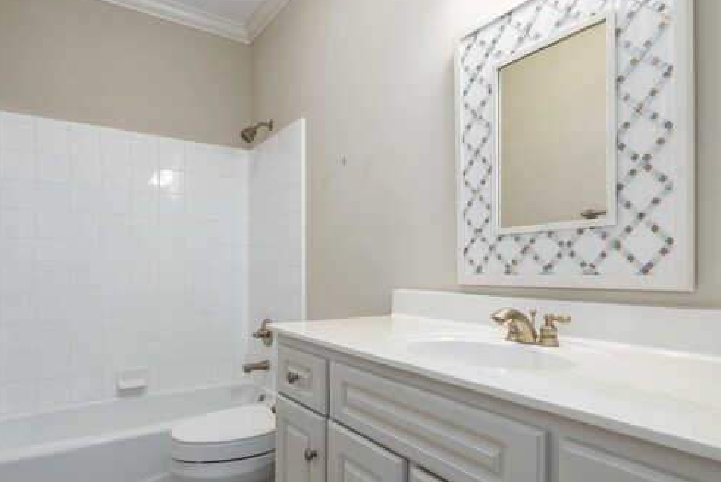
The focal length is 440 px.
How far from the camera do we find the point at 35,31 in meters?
2.39

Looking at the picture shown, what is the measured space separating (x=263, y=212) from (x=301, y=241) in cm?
56

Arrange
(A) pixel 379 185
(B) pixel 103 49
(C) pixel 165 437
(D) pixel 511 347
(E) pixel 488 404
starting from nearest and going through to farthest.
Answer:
(E) pixel 488 404
(D) pixel 511 347
(A) pixel 379 185
(C) pixel 165 437
(B) pixel 103 49

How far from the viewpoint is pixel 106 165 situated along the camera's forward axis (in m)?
2.52

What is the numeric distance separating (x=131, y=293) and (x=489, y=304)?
2106mm

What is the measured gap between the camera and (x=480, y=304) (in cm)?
128

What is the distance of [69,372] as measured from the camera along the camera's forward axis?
2.34 meters

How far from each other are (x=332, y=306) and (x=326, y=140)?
78 centimetres

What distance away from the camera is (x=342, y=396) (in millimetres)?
1051

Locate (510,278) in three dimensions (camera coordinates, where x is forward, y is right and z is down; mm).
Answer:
(1225, 422, 107)

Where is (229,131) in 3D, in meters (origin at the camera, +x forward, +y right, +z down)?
(2.94, -0.84, -0.70)

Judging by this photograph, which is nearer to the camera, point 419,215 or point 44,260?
point 419,215

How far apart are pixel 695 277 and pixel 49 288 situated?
8.91ft

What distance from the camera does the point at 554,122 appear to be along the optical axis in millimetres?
1164

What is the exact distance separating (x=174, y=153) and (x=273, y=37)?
908 mm

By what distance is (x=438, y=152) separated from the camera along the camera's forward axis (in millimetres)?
1500

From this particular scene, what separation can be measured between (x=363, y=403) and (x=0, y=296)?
2.16m

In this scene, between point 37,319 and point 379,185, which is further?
point 37,319

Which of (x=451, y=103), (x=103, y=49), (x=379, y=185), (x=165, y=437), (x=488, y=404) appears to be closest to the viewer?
(x=488, y=404)

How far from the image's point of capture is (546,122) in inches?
46.6

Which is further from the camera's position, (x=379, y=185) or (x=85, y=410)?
(x=85, y=410)

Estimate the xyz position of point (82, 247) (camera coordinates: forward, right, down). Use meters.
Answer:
(2.42, -1.49, 0.04)

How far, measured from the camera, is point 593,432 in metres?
0.56
